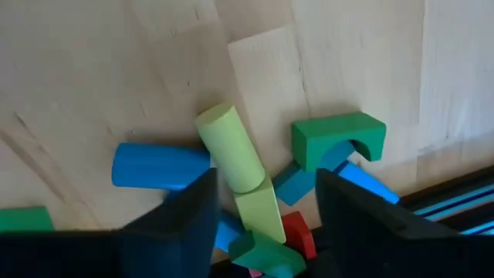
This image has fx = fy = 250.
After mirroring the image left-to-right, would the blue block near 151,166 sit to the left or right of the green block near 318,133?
Right.
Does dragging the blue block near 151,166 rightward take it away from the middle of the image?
No.
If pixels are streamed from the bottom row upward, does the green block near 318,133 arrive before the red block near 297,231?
No.
